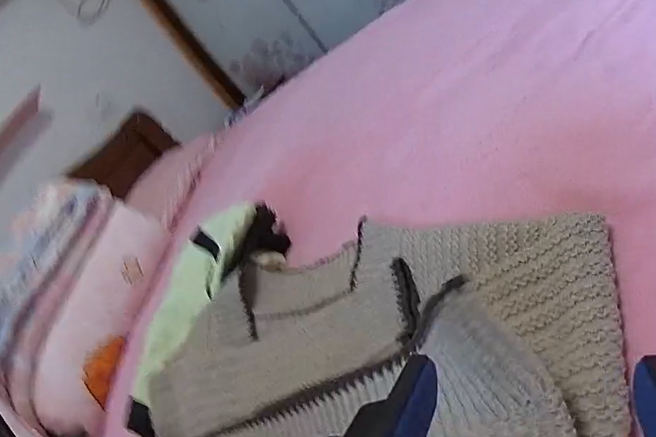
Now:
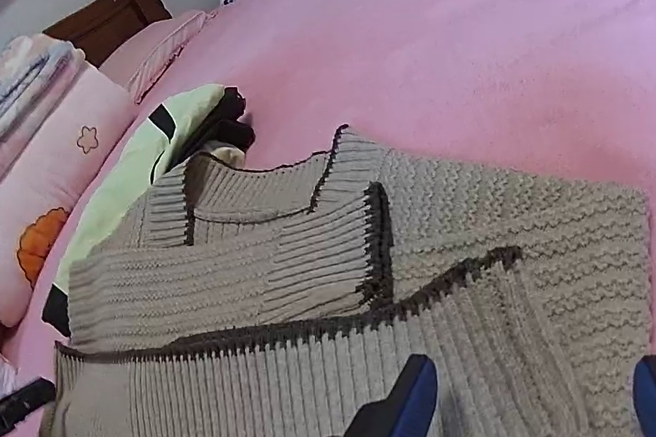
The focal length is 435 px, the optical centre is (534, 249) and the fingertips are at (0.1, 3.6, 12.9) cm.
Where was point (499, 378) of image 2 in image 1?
[485, 369]
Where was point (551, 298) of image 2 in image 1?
[540, 313]
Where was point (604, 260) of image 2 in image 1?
[572, 274]
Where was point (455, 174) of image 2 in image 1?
[456, 237]
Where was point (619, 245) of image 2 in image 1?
[582, 260]
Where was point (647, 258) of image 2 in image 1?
[609, 265]
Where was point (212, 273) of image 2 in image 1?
[279, 356]
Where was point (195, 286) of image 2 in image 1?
[267, 369]
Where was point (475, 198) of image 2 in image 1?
[475, 252]
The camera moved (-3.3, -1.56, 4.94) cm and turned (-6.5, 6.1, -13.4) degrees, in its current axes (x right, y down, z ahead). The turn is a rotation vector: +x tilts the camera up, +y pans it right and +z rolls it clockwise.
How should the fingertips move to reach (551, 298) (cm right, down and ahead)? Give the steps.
Match in image 1: (540, 313)
Lens distortion: small
Corrected for the turn = (540, 313) rotated by (6.5, -6.1, 13.4) degrees = (485, 258)
Shift in x = 485 − 551 = -66 px
Pixels from centre = 485 − 534 = -49 px
Depth = (focal length × move right − pixels from centre × move ahead) / shift = (435 × (-3.3) − (-49) × 4.94) / (-66) = (-1435.5 − (-242.06)) / (-66) = -1193.44 / (-66) = 18.1 cm
Right of the camera = (x − centre x) × depth / focal length = (551 − 534) × 18.1 / 435 = 0.7 cm
Down from the camera = (y − centre y) × depth / focal length = (298 − 249) × 18.1 / 435 = 2.0 cm
Offset = (right, down, depth) − fingertips = (0.7, 2.0, 18.1) − (0.1, 3.6, 12.9) = (0.6, -1.6, 5.2) cm
Would the fingertips close on that exact spot? no
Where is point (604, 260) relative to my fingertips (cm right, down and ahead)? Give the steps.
Match in image 1: (572, 274)
Lens distortion: small
Corrected for the turn = (572, 274) rotated by (6.5, -6.1, 13.4) degrees = (525, 228)
Shift in x = 525 − 604 = -79 px
Pixels from centre = 525 − 534 = -9 px
Depth = (focal length × move right − pixels from centre × move ahead) / shift = (435 × (-3.3) − (-9) × 4.94) / (-79) = (-1435.5 − (-44.46)) / (-79) = -1391.04 / (-79) = 17.6 cm
Right of the camera = (x − centre x) × depth / focal length = (604 − 534) × 17.6 / 435 = 2.8 cm
Down from the camera = (y − centre y) × depth / focal length = (260 − 249) × 17.6 / 435 = 0.4 cm
Offset = (right, down, depth) − fingertips = (2.8, 0.4, 17.6) − (0.1, 3.6, 12.9) = (2.7, -3.2, 4.7) cm
Would the fingertips close on that exact spot? no
